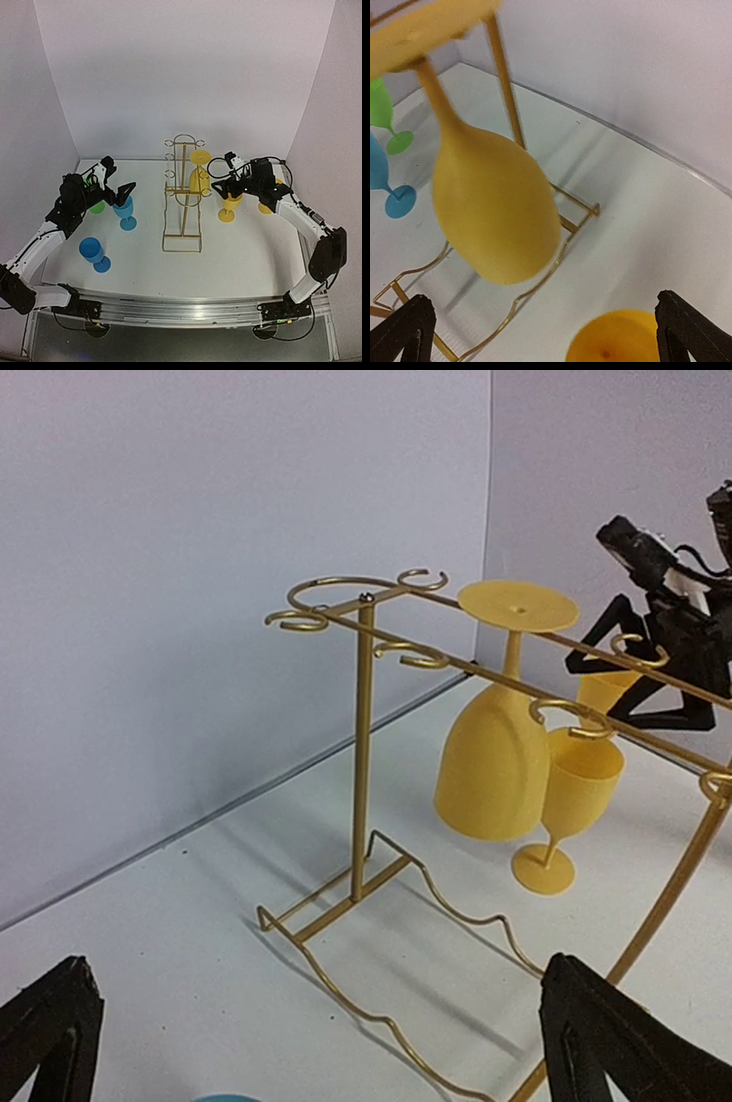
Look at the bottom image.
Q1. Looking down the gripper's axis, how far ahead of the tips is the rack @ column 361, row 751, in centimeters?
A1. 27.4 centimeters.

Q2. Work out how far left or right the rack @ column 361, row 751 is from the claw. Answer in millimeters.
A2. 27 millimeters to the right.

